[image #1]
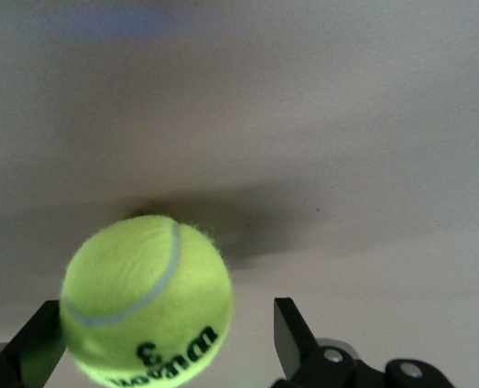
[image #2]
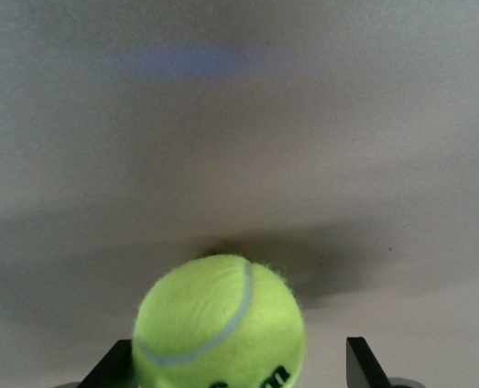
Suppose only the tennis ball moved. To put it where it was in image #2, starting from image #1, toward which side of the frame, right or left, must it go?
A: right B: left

A

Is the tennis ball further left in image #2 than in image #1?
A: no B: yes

A

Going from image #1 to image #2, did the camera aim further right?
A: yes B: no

B

